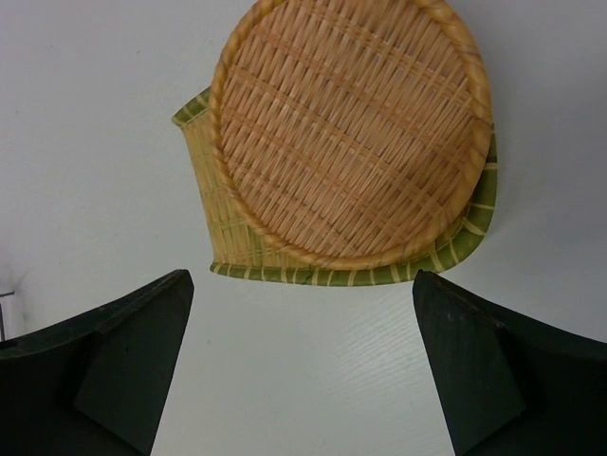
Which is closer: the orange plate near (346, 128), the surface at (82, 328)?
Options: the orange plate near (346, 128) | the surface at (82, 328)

the surface at (82, 328)

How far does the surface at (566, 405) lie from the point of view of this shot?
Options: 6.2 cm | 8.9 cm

6.2 cm

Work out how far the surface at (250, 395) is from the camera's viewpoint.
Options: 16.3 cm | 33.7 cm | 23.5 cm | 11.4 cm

33.7 cm

